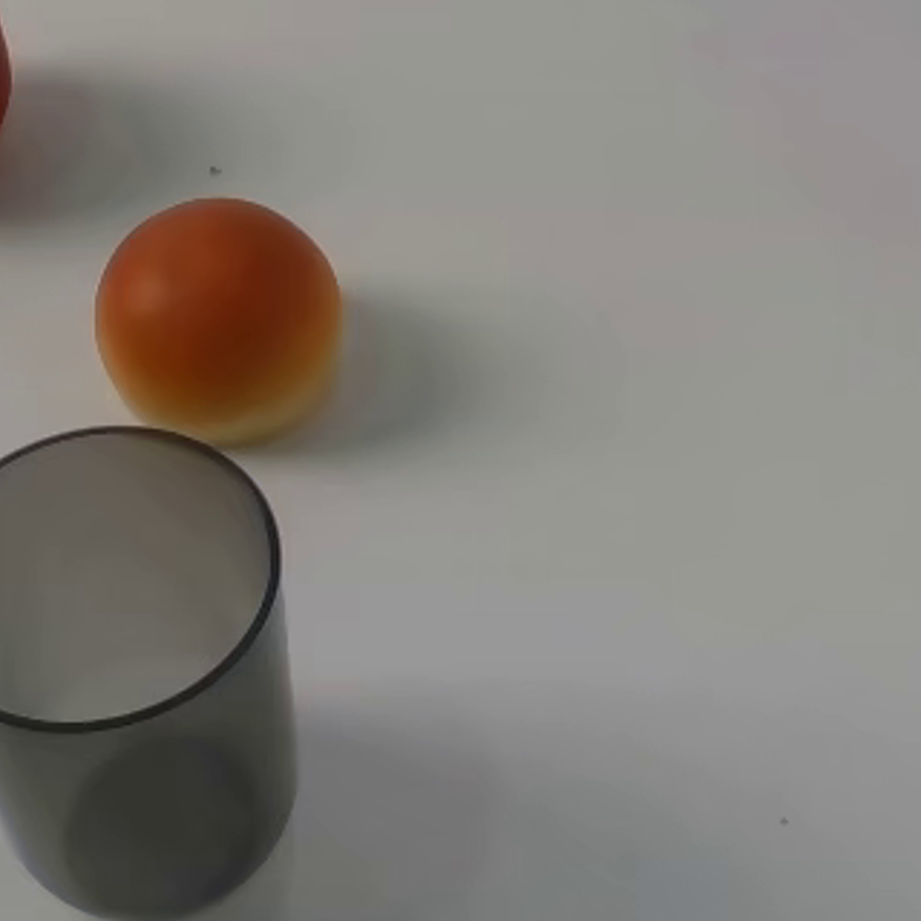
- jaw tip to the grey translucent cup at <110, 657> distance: 289 mm
